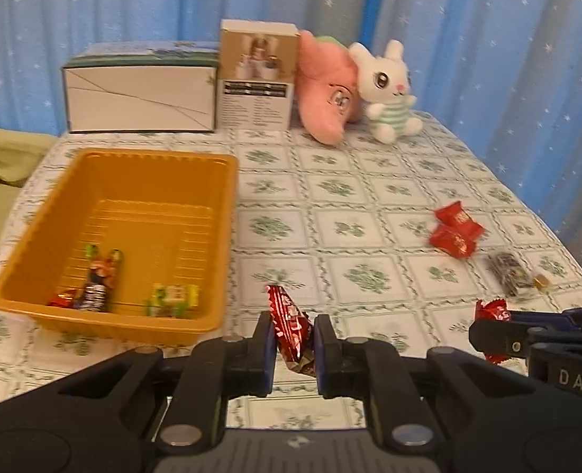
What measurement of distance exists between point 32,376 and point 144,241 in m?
0.21

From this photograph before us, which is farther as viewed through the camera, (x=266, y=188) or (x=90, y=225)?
(x=266, y=188)

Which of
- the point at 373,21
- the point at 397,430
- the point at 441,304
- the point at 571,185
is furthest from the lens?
the point at 571,185

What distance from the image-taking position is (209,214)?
1.622 feet

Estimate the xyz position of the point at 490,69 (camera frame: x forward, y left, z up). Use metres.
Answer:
(0.857, -0.511, 0.426)

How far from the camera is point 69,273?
0.38 m

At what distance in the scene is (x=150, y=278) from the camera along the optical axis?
399 millimetres

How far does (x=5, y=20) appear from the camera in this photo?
84.1 cm

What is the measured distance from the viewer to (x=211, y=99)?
0.63 meters

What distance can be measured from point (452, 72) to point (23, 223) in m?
0.97

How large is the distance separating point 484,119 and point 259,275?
848 mm

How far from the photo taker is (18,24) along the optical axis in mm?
857

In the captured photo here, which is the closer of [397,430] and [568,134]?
[397,430]

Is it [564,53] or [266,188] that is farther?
[564,53]

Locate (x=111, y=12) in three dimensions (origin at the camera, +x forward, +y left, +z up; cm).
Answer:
(82.3, 46.5, 57.1)

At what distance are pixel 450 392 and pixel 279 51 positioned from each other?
25.21 inches

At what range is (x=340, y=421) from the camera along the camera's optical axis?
0.30 metres

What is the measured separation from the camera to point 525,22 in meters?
0.76

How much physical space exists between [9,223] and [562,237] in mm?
1504

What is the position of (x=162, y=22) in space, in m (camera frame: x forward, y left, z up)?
(0.852, 0.325, 0.535)

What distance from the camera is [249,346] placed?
0.10 m

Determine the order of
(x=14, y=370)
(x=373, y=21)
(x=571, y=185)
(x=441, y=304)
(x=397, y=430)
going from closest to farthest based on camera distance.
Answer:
(x=397, y=430), (x=14, y=370), (x=441, y=304), (x=373, y=21), (x=571, y=185)

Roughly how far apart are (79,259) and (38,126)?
0.99 metres
